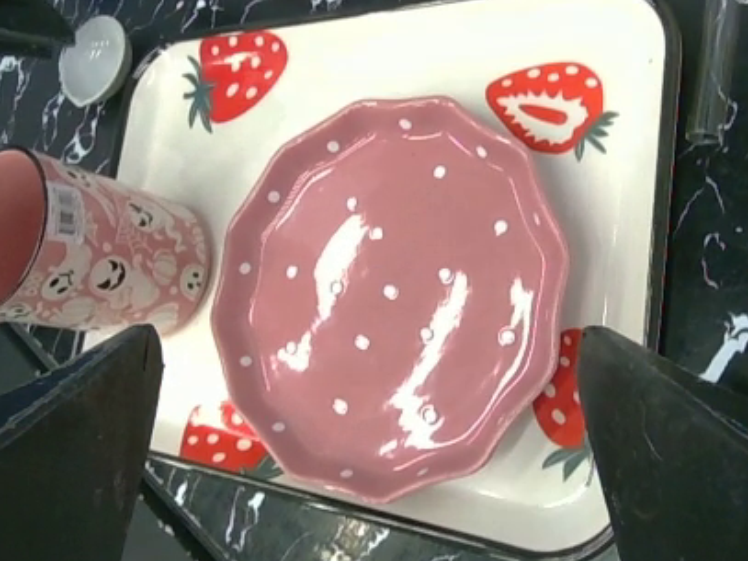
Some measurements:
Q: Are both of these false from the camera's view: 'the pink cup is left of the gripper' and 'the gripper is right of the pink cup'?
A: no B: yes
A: A: no
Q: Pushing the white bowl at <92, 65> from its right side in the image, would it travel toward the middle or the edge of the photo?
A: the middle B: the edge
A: B: the edge
